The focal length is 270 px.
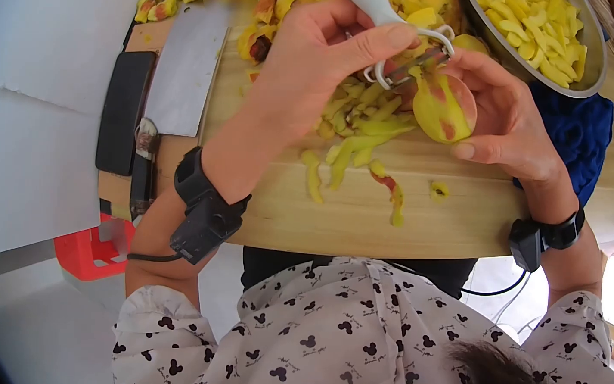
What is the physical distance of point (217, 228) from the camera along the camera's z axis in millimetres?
172

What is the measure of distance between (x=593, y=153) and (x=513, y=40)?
7.35 inches

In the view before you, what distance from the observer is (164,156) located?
28.5 cm

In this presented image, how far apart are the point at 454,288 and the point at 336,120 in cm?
41.4

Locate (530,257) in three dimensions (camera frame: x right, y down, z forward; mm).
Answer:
(235, 79, 204)

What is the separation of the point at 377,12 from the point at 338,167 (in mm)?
155

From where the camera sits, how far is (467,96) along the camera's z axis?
141 mm

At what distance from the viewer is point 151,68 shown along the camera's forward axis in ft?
0.906

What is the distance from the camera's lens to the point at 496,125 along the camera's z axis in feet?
0.594

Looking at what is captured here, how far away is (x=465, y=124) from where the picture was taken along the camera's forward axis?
0.148m

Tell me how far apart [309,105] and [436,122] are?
0.081 metres

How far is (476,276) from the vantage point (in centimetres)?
97.4

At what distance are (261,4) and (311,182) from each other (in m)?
0.211

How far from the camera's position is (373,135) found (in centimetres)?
24.9

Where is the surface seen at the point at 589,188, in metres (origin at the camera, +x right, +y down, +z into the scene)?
(0.382, 0.007, 0.205)

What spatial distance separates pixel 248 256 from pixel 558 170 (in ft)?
1.684

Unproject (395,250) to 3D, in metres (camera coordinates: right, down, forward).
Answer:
(0.091, 0.063, 0.262)

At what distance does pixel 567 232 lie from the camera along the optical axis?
0.172m
